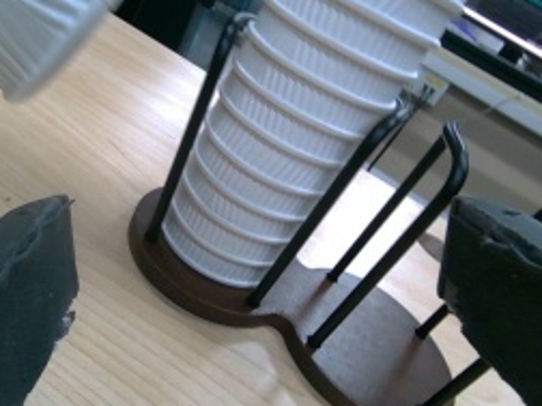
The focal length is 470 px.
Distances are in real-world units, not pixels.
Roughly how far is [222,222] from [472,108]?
1.43 metres

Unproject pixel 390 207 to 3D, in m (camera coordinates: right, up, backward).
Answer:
(0.066, -0.002, -0.273)

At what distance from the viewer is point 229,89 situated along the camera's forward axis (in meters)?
0.21

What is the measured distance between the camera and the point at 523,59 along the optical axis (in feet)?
5.67

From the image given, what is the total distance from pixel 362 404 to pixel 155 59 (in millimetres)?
406

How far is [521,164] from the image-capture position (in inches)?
59.08

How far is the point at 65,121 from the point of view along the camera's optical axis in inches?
12.41

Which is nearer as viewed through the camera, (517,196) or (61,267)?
(61,267)

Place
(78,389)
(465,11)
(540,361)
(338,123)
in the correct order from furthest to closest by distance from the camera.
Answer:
(465,11) > (338,123) > (78,389) > (540,361)

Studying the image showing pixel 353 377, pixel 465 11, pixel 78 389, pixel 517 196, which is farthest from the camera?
pixel 465 11

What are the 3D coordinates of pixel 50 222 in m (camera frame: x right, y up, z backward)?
(-0.039, -0.003, -0.078)

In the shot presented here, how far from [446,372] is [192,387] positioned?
15.9 centimetres

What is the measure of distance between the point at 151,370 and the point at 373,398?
111 millimetres

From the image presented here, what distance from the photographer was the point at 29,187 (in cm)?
24.5

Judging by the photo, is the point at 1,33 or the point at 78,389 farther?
the point at 78,389

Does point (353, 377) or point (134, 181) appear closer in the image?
point (353, 377)

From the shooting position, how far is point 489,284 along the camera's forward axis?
8.5 centimetres

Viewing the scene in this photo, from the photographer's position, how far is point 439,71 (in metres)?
1.46

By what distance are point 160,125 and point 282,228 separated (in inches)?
7.54

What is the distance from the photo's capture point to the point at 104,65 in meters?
0.42

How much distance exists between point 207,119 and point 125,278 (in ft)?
0.29

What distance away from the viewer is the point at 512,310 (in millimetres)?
81

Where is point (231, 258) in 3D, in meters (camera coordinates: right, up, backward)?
(-0.021, -0.028, -0.237)
